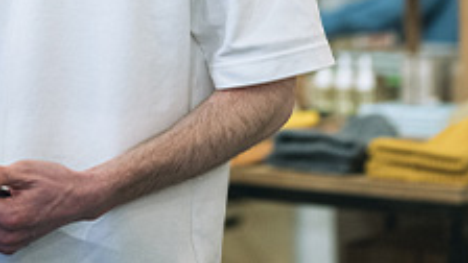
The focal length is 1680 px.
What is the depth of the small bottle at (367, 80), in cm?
504.7
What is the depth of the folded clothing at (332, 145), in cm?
398.6
